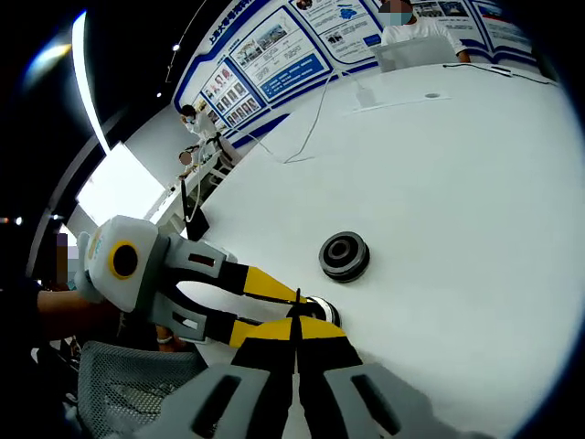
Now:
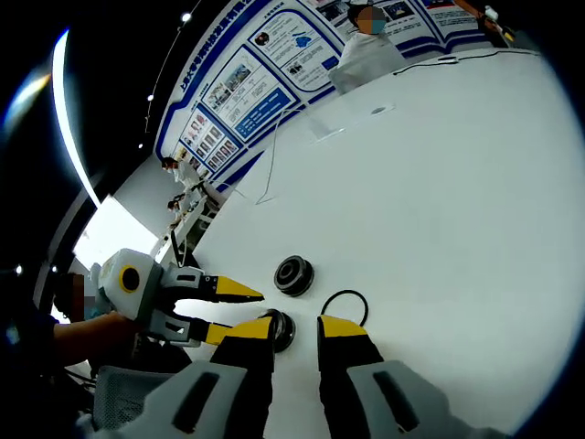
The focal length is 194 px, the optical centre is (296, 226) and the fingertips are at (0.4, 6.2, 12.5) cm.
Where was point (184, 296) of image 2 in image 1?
[195, 279]
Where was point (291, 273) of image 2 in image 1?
[347, 255]
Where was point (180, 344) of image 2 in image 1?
[193, 342]
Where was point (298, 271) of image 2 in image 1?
[356, 252]
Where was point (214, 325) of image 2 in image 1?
[239, 321]
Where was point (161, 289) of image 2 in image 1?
[166, 269]
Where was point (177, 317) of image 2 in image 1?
[190, 308]
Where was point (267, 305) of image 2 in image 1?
[309, 291]
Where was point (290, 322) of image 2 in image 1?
[337, 314]
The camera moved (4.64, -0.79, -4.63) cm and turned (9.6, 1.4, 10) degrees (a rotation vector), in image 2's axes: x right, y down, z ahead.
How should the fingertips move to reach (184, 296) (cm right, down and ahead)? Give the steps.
In image 1: (195, 279)
Lens distortion: too large to triangulate
Depth ≈ 17.7 cm
Right of the camera ≈ -12.3 cm
Down from the camera ≈ 7.7 cm
From the fingertips = (right, down, depth) - fingertips = (-12.3, 7.7, 17.7) - (0.4, 6.2, 12.5) = (-12.7, 1.5, 5.2) cm
Between the fingers? no
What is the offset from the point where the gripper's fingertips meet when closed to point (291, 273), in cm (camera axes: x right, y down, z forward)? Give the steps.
In image 1: (347, 255)
Lens distortion: small
Corrected for the turn = (347, 255) rotated by (-9.6, -1.4, -10) degrees = (351, 280)
Parallax in x = 351 - 291 = 60 px
Pixels from centre = 351 - 296 = 55 px
Depth = (focal length * move right - pixels from centre * move ahead) / parallax = (194 * 4.64 - 55 * (-4.63)) / 60 = (900.16 - (-254.65)) / 60 = 1154.81 / 60 = 19.2 cm
Right of the camera = (x - centre x) * depth / focal length = (291 - 296) * 19.2 / 194 = -0.5 cm
Down from the camera = (y - centre y) * depth / focal length = (273 - 226) * 19.2 / 194 = 4.7 cm
From the fingertips = (right, down, depth) - fingertips = (-0.5, 4.7, 19.2) - (0.4, 6.2, 12.5) = (-0.9, -1.5, 6.7) cm
Between the fingers? no
